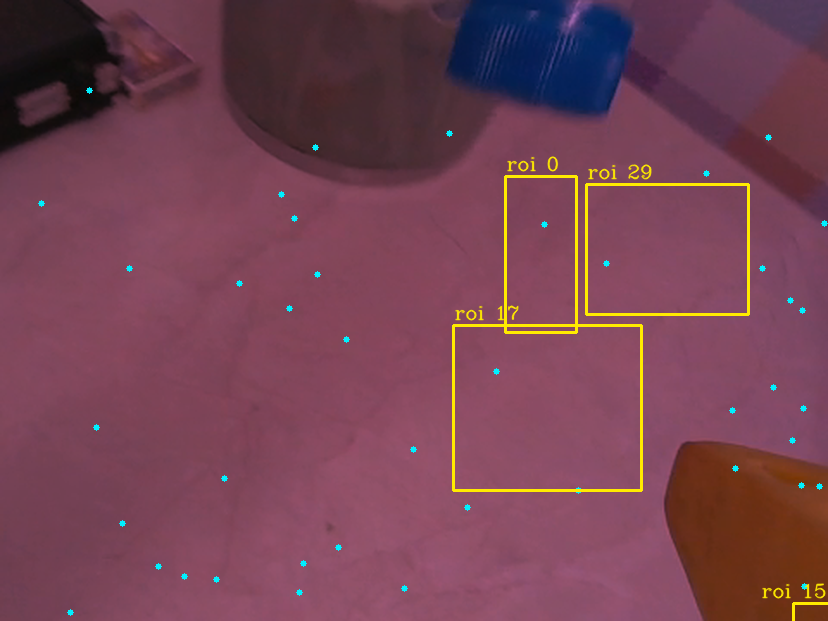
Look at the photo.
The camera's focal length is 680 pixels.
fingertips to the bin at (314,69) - 344 millimeters
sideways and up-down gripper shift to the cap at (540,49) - 39 millimeters to the right and 48 millimeters up
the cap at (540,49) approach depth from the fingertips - 56 millimeters
